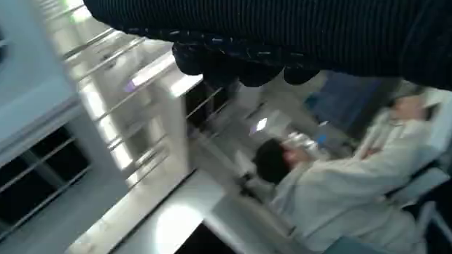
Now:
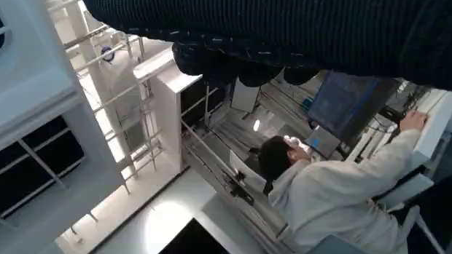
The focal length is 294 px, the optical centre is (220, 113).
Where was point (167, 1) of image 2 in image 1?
on the gripper
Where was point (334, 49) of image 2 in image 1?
on the gripper
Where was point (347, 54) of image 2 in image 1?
on the gripper
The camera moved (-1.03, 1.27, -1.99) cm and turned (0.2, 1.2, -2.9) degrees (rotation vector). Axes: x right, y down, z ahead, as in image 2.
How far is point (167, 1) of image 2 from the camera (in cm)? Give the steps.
In image 1: it moves with the camera, so can't triangulate
Depth by eye ≈ 7.4 cm
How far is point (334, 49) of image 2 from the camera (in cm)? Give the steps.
In image 1: it moves with the camera, so can't triangulate
Depth by eye ≈ 6.2 cm
